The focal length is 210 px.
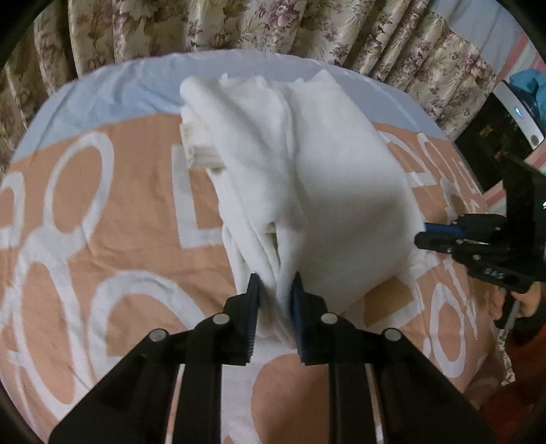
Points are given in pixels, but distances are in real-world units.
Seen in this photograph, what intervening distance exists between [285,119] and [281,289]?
5.13 inches

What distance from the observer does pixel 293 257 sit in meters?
0.111

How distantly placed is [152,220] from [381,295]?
0.205 metres

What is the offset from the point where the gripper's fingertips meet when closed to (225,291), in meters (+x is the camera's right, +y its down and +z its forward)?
(-0.033, 0.012, 0.008)

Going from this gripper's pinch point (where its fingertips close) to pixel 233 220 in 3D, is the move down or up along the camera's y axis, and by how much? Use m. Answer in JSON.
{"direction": "up", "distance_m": 0.037}

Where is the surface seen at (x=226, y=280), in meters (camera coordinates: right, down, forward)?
(-0.033, 0.040, 0.142)

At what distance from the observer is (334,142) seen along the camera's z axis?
183 millimetres

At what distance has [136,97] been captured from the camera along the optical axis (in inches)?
8.03

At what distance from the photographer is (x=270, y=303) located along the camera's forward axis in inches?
4.43

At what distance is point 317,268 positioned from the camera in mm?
143

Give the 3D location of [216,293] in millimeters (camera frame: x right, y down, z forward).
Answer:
(-39, 48, 136)

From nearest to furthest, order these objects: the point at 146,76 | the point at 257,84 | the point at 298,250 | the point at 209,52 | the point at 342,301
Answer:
the point at 298,250 → the point at 342,301 → the point at 257,84 → the point at 146,76 → the point at 209,52

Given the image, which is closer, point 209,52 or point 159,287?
point 159,287

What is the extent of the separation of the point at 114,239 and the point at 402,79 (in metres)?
0.960

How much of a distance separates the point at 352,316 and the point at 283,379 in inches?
2.91

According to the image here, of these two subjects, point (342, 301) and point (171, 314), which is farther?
point (342, 301)

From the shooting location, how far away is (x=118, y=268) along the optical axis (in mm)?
123

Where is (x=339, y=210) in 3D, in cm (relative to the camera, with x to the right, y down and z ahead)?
(4.9, -1.1, 15.2)

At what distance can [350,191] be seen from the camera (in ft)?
0.533

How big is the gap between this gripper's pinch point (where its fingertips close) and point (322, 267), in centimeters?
3.8

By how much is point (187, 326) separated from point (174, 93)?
0.910ft

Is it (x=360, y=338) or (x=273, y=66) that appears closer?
(x=360, y=338)

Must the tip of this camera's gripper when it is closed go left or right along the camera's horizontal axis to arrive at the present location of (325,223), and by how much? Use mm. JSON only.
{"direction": "right", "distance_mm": 38}

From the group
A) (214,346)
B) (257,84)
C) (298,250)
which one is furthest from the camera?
(257,84)

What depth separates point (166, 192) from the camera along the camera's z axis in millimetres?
160

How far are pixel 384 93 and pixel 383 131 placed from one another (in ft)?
0.701

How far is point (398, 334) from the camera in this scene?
62 millimetres
